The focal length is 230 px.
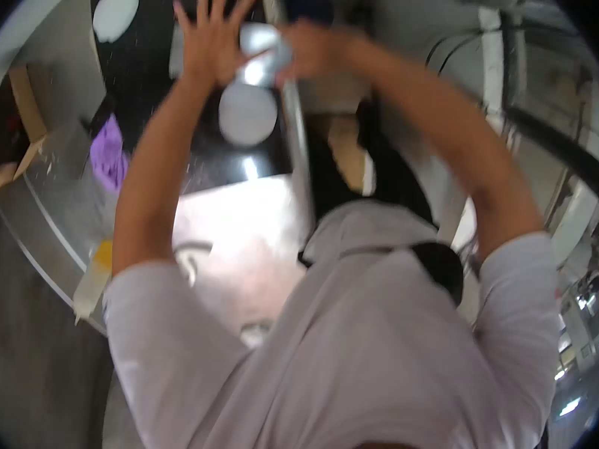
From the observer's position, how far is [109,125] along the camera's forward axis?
307 mm

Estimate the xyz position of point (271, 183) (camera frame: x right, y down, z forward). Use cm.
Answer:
(-6.4, -9.3, 51.6)

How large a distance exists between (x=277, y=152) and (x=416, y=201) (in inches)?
17.25

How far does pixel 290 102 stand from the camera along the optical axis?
363mm

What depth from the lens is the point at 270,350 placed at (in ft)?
0.609

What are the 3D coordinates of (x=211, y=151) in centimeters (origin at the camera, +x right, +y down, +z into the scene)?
(-15.7, -13.4, 38.2)

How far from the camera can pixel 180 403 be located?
0.113 meters

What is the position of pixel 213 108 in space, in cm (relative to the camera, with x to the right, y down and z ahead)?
(-14.0, -19.6, 33.0)

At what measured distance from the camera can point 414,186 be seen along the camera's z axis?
0.652 m

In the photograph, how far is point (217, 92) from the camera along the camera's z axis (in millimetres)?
320

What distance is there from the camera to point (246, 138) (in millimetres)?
367

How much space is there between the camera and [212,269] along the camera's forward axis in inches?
23.53

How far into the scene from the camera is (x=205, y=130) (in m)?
0.351
